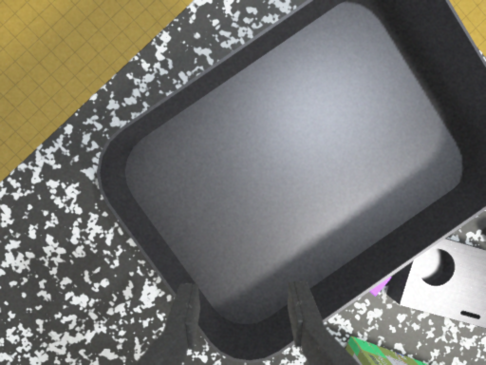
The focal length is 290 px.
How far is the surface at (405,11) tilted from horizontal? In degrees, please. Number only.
90

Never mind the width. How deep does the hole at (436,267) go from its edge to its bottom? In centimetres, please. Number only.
1.4

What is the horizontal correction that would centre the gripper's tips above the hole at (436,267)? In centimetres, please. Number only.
22.1

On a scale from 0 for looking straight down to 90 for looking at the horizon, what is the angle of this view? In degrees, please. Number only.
4

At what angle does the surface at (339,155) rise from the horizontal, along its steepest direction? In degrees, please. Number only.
0

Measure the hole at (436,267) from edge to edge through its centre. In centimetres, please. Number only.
4.1

